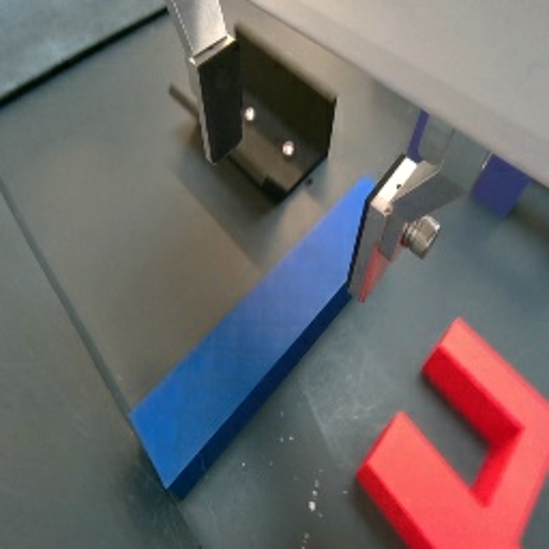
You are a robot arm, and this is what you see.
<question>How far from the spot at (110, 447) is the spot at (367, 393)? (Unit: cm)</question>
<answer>16.0 centimeters.</answer>
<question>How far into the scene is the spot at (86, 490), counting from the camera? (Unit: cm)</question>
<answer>17.0 centimeters.</answer>
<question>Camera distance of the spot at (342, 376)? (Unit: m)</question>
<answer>0.226 meters.</answer>
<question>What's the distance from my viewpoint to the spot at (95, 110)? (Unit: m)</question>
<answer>0.339 meters.</answer>
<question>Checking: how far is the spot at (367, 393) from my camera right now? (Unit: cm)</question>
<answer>22.1 centimeters.</answer>
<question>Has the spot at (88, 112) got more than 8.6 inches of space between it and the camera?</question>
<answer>Yes.</answer>
